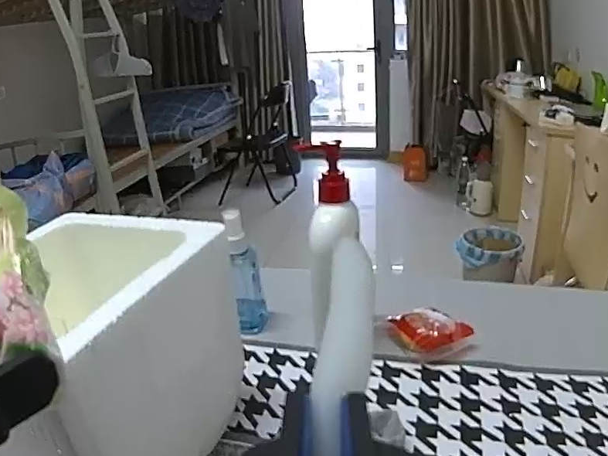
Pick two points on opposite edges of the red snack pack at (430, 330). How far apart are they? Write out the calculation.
Real size ≈ 7.9 cm
Opposite edges: (391, 335), (470, 326)
Size in pixels = √((470 - 391)² + (335 - 326)²) = 80 px
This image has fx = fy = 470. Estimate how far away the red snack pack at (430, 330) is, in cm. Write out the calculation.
Depth = focal length · real size / size in pixels = 470 · 7.9 / 80 = 46.4 cm
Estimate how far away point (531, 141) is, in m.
1.812
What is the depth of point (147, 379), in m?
0.256
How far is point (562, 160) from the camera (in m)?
1.599
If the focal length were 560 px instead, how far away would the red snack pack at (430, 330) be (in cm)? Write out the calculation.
Depth = focal length · real size / size in pixels = 560 · 7.9 / 80 = 55.3 cm
